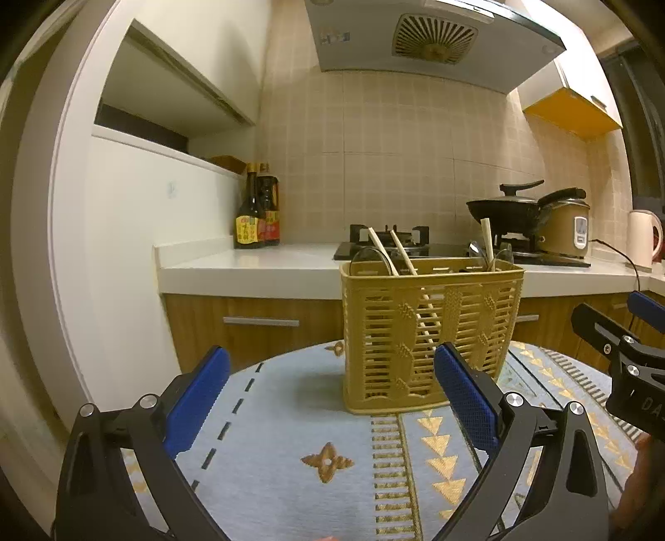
The spot at (414, 334) and the spot at (291, 383) differ in depth, and the closer of them is the spot at (414, 334).
The scene depth at the spot at (365, 450) is 18.6 cm.
The camera is separated from the spot at (470, 169) by 89.1 cm.
The spot at (201, 217) has a depth from the camera of 59.8 cm.
